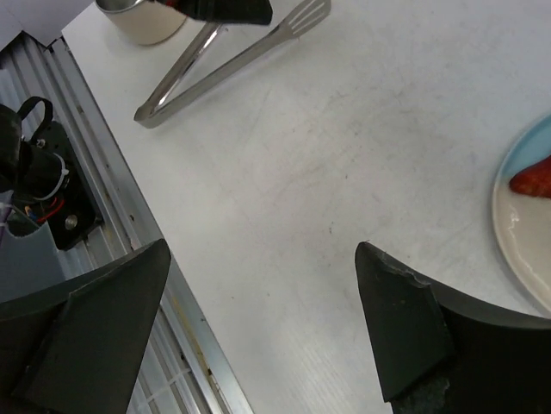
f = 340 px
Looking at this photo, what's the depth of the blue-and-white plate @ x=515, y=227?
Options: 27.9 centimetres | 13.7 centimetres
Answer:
27.9 centimetres
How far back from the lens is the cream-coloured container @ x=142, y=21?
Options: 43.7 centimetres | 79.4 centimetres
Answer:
43.7 centimetres
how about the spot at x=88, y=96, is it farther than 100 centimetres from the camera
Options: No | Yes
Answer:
No
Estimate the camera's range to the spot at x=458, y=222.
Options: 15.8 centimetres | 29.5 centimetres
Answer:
29.5 centimetres
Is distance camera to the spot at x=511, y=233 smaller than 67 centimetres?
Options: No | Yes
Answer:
Yes
